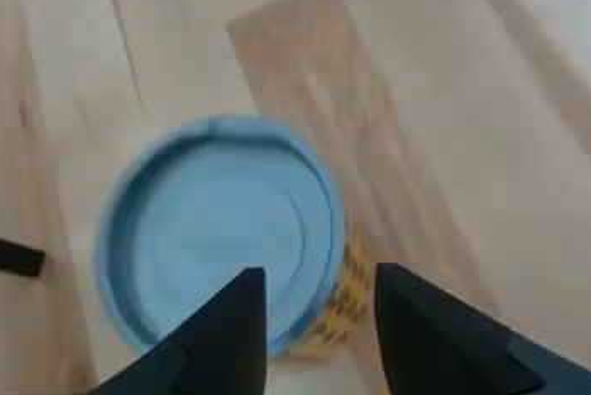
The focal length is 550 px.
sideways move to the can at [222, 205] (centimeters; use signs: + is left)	+2.1
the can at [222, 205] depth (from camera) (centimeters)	13.1
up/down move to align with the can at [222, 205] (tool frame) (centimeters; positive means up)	+0.8
